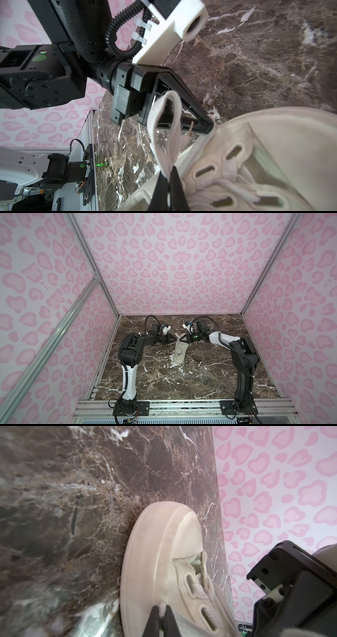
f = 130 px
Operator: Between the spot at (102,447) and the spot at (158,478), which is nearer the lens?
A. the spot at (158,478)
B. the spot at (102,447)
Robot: B. the spot at (102,447)
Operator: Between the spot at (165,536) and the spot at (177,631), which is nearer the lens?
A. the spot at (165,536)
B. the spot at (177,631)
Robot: B. the spot at (177,631)
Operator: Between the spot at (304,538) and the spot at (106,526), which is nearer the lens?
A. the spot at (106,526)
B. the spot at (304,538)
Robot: A. the spot at (106,526)
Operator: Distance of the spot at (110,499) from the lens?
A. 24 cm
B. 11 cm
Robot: B. 11 cm
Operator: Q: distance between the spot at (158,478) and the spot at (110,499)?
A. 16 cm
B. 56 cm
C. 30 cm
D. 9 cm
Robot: D. 9 cm
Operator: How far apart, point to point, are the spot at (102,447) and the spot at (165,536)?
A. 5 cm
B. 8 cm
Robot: B. 8 cm
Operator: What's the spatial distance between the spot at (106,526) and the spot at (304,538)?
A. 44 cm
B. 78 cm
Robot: B. 78 cm
